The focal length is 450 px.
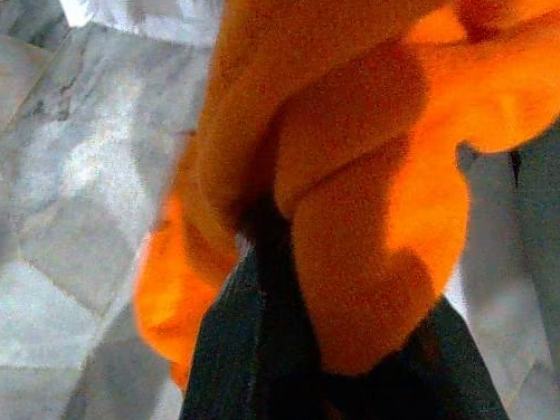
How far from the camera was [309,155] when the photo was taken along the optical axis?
6.3 centimetres

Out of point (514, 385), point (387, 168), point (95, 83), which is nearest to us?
point (387, 168)

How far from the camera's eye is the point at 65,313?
666 mm

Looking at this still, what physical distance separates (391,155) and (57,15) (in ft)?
3.11

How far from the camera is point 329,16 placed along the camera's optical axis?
0.06 metres

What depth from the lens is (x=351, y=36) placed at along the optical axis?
0.06m

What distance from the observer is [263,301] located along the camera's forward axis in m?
0.06

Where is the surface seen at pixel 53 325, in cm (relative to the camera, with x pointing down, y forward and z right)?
(16.9, 66.0, -33.1)

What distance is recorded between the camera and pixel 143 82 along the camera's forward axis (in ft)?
2.59

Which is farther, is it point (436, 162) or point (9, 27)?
point (9, 27)

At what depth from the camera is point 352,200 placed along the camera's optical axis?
6.0cm

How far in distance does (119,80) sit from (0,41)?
0.24 metres

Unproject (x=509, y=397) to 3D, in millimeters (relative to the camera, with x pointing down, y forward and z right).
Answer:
(273, 669, 334)

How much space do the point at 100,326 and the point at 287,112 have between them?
67.8 cm

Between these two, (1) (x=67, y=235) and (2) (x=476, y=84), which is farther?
(1) (x=67, y=235)

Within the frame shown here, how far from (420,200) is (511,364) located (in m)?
0.74

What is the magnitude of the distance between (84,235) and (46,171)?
13.1 cm

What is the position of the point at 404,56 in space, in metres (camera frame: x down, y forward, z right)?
(-0.021, 0.062, 0.017)

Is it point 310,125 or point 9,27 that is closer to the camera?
point 310,125

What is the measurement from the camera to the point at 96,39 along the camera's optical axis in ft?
2.66

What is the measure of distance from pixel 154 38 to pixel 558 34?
0.84 metres

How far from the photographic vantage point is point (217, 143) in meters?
0.08

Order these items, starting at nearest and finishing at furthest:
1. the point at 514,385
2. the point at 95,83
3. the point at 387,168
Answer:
the point at 387,168 → the point at 514,385 → the point at 95,83
